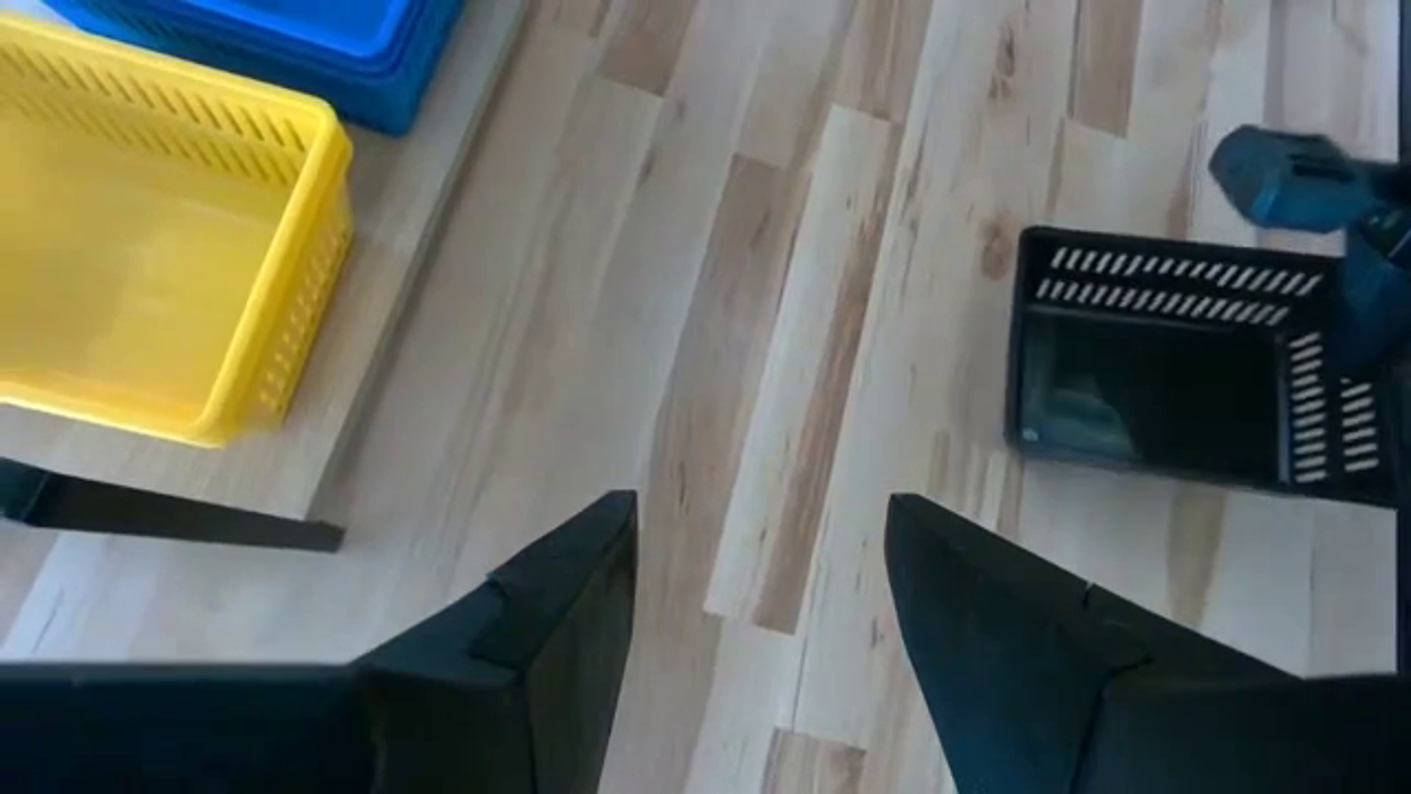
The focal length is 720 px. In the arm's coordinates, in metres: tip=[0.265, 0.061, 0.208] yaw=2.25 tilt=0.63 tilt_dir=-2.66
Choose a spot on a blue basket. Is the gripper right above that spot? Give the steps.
Blue basket: at (375, 87)
Spot straight below the gripper: (665, 574)
Error right in the image ≈ -0.116 m
Error up in the image ≈ 0.168 m
Image right, in the arm's axes = (cos(yaw), sin(yaw)) = (cos(2.25), sin(2.25)) = (-0.628, 0.778)
Image up, in the arm's axes = (-sin(yaw), cos(yaw)) = (-0.778, -0.628)
Move = error right × image right + error up × image up = -0.116 × (-0.628, 0.778) + 0.168 × (-0.778, -0.628) = (-0.058, -0.196) m
Target = tip + move = (0.265, 0.061) + (-0.058, -0.196) = (0.207, -0.135) m
Length of the move = √((-0.058)² + (-0.196)²) = 0.204 m
Lined up (within 0.02 m)? 0.204 ≥ 0.02, so no
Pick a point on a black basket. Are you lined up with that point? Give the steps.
Black basket: at (1173, 382)
Spot straight below the gripper: (665, 574)
Error right in the image ≈ 0.280 m
Error up in the image ≈ 0.104 m
Image right, in the arm's axes = (cos(yaw), sin(yaw)) = (cos(2.25), sin(2.25)) = (-0.628, 0.778)
Image up, in the arm's axes = (-sin(yaw), cos(yaw)) = (-0.778, -0.628)
Move = error right × image right + error up × image up = 0.280 × (-0.628, 0.778) + 0.104 × (-0.778, -0.628) = (-0.257, 0.153) m
Target = tip + move = (0.265, 0.061) + (-0.257, 0.153) = (0.008, 0.214) m
Length of the move = √((-0.257)² + 0.153²) = 0.299 m
Lined up (within 0.02 m)? 0.299 ≥ 0.02, so no
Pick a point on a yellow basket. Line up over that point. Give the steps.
Yellow basket: at (179, 219)
Spot straight below the gripper: (665, 574)
Error right in the image ≈ -0.200 m
Error up in the image ≈ 0.133 m
Image right, in the arm's axes = (cos(yaw), sin(yaw)) = (cos(2.25), sin(2.25)) = (-0.628, 0.778)
Image up, in the arm's axes = (-sin(yaw), cos(yaw)) = (-0.778, -0.628)
Move = error right × image right + error up × image up = -0.200 × (-0.628, 0.778) + 0.133 × (-0.778, -0.628) = (0.022, -0.239) m
Target = tip + move = (0.265, 0.061) + (0.022, -0.239) = (0.287, -0.178) m
Length of the move = √(0.022² + (-0.239)²) = 0.240 m
Lined up to begin with (within 0.02 m)? 0.240 ≥ 0.02, so no
